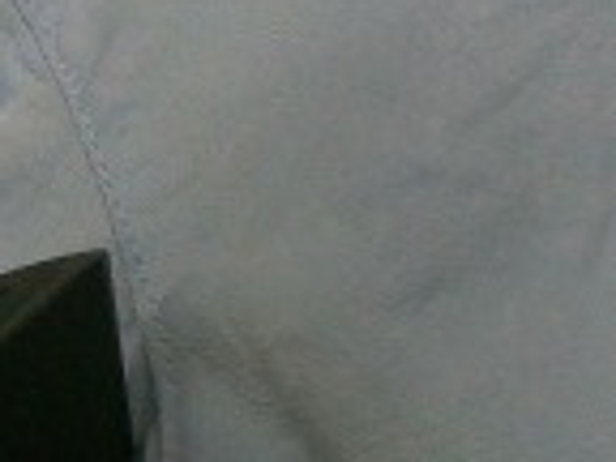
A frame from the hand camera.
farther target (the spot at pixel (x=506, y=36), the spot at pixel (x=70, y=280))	spot at pixel (x=506, y=36)
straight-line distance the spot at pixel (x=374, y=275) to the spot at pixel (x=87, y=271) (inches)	1.7
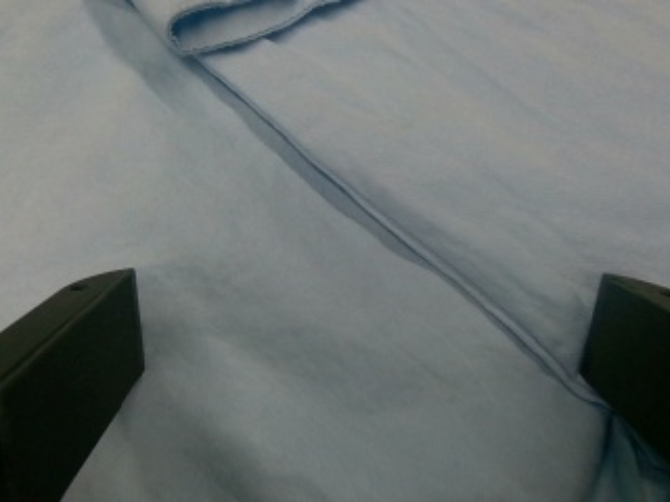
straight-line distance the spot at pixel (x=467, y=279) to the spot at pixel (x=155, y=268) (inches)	2.8
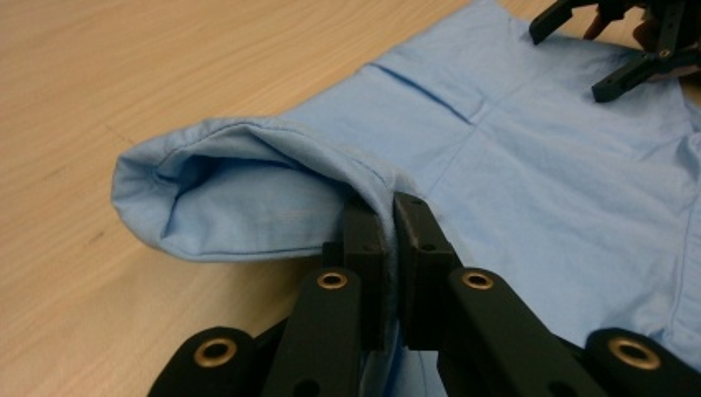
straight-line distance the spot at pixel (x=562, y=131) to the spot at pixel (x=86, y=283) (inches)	12.1
